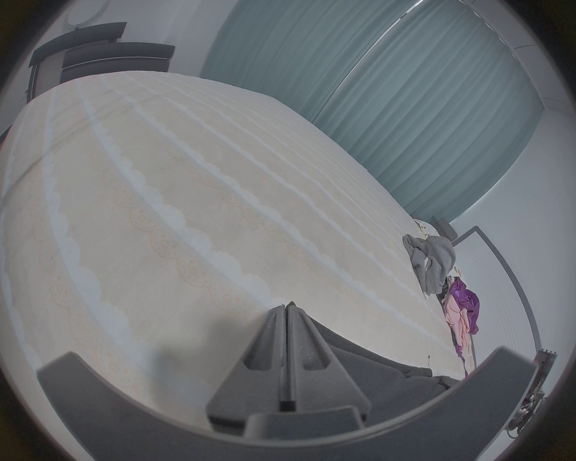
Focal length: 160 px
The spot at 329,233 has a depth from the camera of 20.6cm.
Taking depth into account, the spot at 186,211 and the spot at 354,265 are 20.1cm apart.
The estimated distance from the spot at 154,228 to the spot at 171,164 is 8.1cm.
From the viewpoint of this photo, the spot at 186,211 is 11.2cm away.
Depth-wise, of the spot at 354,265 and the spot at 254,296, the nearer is the spot at 254,296.
